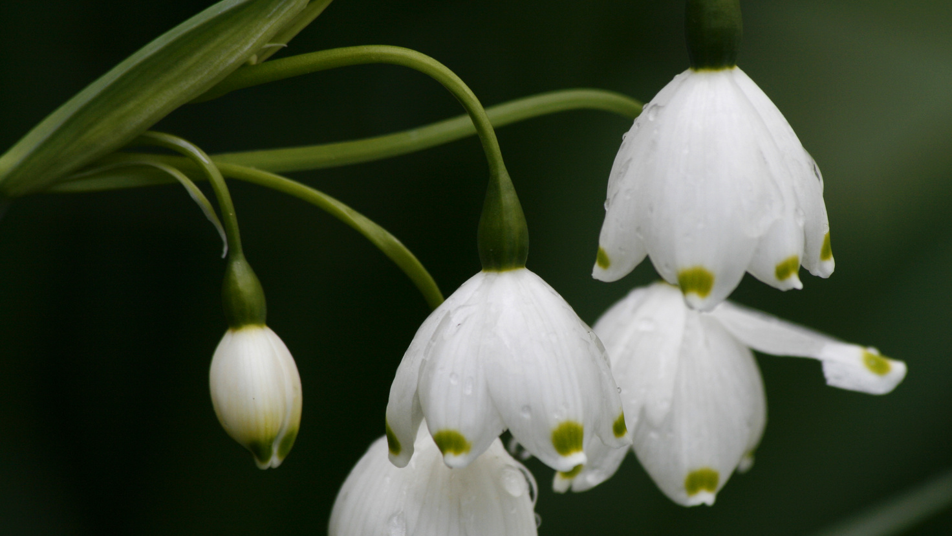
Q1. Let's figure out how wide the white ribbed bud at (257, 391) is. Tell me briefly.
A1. About 0.3 inches across.

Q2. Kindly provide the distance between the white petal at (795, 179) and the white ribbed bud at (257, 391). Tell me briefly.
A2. That's roughly 1.7 inches.

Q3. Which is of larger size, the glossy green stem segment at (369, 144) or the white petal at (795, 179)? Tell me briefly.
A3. It'd be the glossy green stem segment.

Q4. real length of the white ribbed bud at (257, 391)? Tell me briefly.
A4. Around 0.4 inches long.

